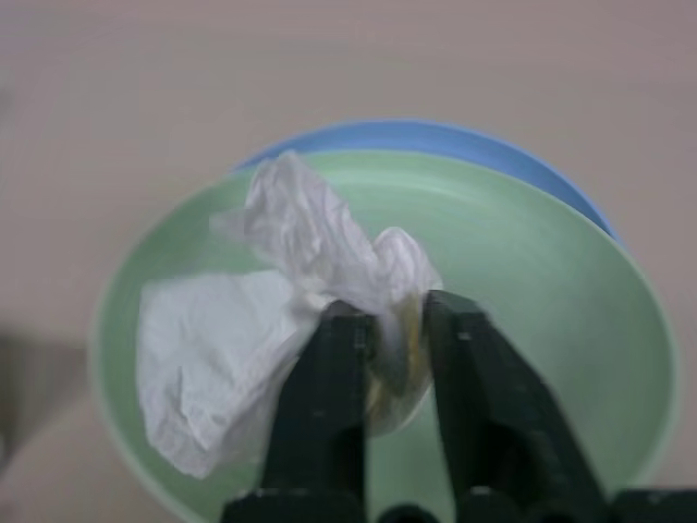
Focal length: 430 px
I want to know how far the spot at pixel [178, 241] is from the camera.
~18.3 cm.
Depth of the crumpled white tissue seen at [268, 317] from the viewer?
~10.3 cm.
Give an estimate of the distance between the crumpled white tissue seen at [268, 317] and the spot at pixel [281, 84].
~27.5 cm.
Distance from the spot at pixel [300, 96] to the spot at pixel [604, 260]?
~23.5 cm.
